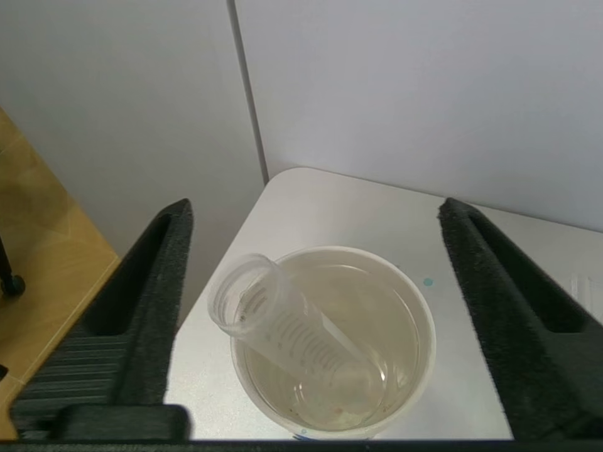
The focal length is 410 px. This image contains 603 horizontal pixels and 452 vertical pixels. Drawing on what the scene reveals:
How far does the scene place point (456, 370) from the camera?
25.5cm

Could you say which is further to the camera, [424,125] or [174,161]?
[174,161]

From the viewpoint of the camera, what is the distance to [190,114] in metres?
0.398

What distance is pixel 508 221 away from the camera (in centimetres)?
30.6

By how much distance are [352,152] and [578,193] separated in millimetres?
161

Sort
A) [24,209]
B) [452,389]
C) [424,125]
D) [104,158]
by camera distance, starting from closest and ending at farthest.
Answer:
[452,389]
[424,125]
[104,158]
[24,209]

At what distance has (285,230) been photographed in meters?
0.333

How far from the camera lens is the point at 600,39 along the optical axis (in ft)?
0.691

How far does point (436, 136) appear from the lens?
295mm

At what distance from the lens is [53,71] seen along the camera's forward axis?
17.24 inches

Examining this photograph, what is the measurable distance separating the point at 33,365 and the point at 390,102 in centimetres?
119.9

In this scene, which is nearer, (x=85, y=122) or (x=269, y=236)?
(x=269, y=236)

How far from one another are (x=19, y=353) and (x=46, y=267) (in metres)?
0.283

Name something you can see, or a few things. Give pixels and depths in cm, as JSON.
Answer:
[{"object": "empty test tube", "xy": [288, 329], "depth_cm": 18.1}]

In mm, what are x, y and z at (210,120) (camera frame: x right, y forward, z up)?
(-90, 392, 103)

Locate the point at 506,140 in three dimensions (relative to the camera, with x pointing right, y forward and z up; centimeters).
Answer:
(13.7, 27.5, 5.7)

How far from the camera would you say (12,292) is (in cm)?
118.8

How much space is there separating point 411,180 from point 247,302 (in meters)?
0.203
